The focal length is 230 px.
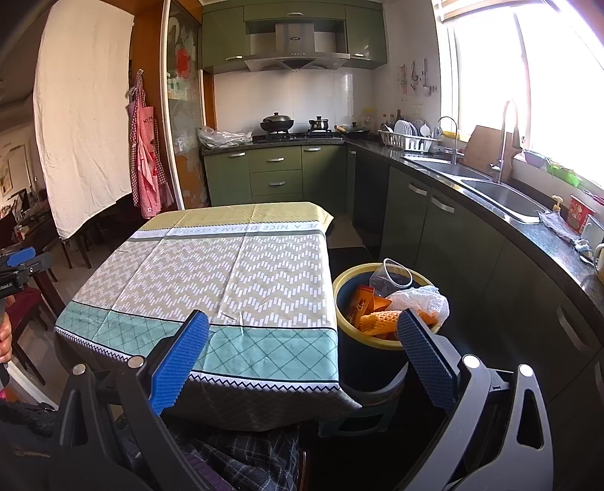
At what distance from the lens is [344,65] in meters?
1.818

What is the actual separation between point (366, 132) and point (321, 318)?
82.81 inches

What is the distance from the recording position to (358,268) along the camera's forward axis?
50.2 cm

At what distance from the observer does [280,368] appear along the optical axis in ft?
0.849

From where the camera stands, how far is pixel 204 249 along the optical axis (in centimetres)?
50.8

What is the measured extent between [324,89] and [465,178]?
76.44 inches

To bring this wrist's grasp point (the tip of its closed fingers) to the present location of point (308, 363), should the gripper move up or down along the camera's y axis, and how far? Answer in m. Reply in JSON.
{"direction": "down", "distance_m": 0.104}

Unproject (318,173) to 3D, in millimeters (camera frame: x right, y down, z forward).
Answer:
(165, -690, 2023)

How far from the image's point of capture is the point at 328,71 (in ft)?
6.313

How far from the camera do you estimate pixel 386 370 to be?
1.355ft

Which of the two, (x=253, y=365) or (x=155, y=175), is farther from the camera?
(x=155, y=175)

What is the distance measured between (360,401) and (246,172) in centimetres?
194.0

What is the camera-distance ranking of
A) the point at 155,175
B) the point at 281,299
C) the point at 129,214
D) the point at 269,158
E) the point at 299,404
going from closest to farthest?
the point at 299,404
the point at 281,299
the point at 155,175
the point at 129,214
the point at 269,158

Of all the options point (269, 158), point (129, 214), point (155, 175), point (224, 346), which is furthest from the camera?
point (269, 158)

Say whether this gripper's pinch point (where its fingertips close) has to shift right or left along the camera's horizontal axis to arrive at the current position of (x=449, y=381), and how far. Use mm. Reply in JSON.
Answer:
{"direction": "right", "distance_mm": 49}

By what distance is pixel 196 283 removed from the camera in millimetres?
406

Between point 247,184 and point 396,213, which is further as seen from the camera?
point 247,184

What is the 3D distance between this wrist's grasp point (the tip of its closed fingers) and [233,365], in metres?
0.193

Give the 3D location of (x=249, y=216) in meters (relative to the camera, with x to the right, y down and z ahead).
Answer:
(-0.145, -0.097, 0.658)

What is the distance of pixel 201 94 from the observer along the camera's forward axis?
169.4 centimetres

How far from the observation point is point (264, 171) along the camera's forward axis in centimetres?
198.2

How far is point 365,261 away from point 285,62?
194.0 cm

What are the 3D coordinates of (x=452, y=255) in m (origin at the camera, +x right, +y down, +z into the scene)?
(0.525, 0.022, 0.679)

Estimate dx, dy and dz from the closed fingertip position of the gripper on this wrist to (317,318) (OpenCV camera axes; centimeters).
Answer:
(2.5, 6.4, 19.8)

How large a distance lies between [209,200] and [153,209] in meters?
0.752

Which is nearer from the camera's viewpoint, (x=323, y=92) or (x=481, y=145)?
(x=481, y=145)

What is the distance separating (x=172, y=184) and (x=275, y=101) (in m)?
1.431
